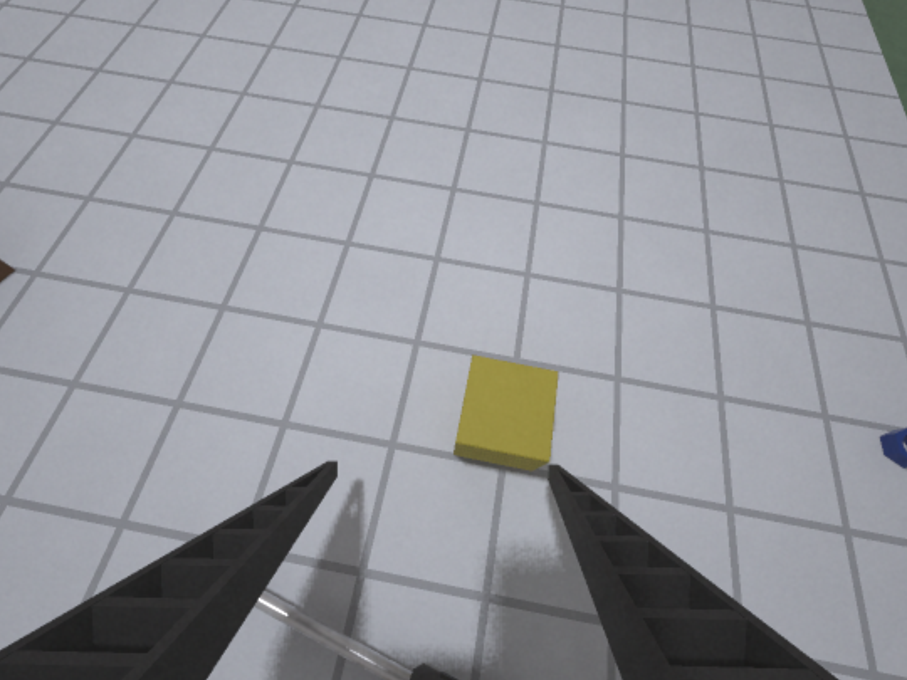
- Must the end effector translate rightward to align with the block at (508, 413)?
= yes
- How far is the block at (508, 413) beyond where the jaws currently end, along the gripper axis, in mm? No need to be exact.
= 11
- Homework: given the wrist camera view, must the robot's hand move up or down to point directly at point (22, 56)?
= up
